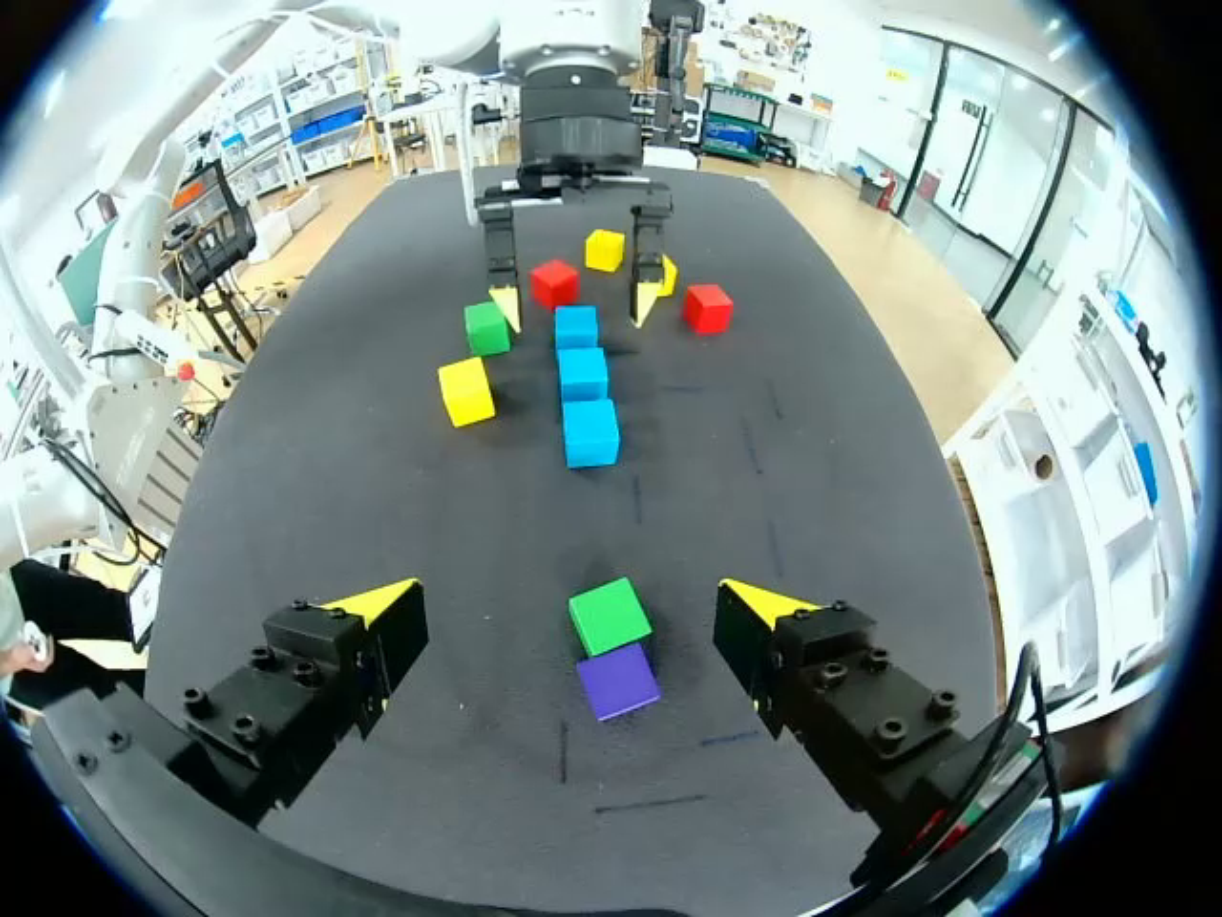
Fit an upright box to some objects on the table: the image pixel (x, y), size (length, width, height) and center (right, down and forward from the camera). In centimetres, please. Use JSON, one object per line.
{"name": "blue cube", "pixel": [590, 428], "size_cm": [3.0, 3.0, 2.9], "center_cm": [-1.2, -1.2, 24.5]}
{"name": "yellow cube", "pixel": [466, 392], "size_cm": [3.1, 3.1, 3.0], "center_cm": [-9.5, -4.2, 25.6]}

